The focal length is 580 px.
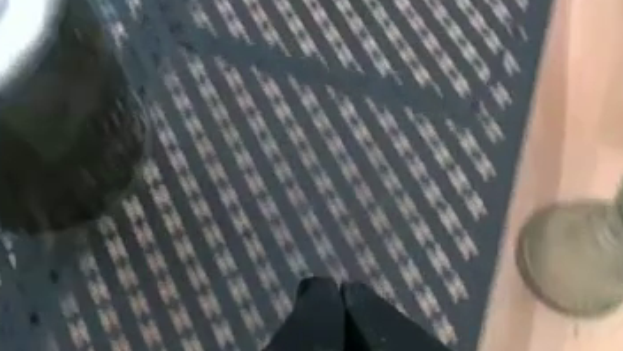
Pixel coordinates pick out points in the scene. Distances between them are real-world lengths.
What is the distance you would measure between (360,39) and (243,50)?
4.8 centimetres

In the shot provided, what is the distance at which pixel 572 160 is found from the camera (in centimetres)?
37.3

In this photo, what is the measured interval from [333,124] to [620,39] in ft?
0.937

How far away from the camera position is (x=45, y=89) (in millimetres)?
143

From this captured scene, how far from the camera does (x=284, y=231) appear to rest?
0.686 ft

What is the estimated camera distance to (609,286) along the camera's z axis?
1.059ft

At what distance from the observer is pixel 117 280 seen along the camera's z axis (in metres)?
0.202

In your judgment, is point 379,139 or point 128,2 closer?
point 379,139

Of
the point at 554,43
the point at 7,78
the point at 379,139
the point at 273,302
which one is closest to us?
the point at 7,78

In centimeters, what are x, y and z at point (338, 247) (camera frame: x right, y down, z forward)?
(1.0, 2.6, 20.7)

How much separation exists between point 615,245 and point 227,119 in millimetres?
205

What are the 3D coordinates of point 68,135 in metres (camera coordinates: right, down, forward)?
(-0.070, -0.011, 0.162)

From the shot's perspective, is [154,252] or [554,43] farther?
[554,43]

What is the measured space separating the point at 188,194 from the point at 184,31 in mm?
74

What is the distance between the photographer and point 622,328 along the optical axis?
1.083 ft

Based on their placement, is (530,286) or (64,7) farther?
(530,286)

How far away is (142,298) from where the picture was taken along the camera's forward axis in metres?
0.199

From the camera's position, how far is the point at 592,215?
30.6cm

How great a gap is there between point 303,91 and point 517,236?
18.9 cm

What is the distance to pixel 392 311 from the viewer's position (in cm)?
9.0

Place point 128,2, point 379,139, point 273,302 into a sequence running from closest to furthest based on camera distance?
point 273,302 < point 379,139 < point 128,2

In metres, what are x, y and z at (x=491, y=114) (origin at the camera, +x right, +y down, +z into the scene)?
(0.070, -0.023, 0.228)

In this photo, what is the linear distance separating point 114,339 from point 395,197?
0.113m
